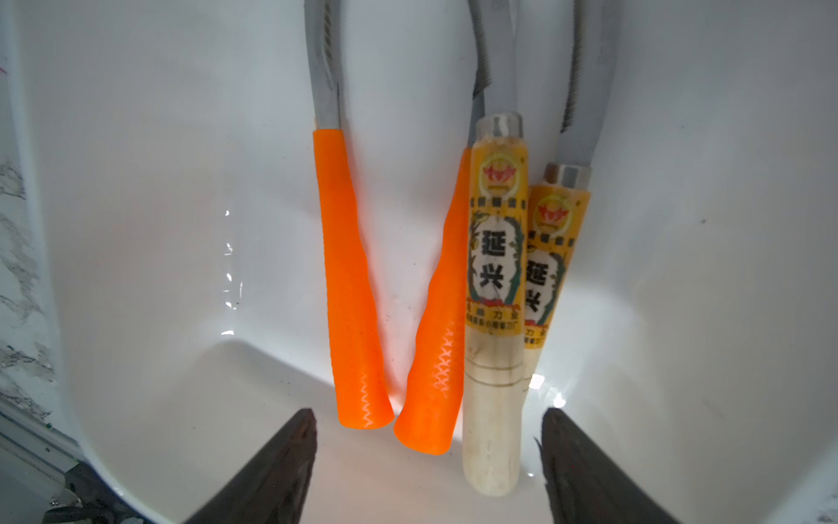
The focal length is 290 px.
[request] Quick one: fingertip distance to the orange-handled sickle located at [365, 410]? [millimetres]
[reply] 63 millimetres.
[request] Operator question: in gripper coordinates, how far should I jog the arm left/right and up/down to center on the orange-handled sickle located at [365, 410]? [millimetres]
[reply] Left 29 millimetres and down 41 millimetres.
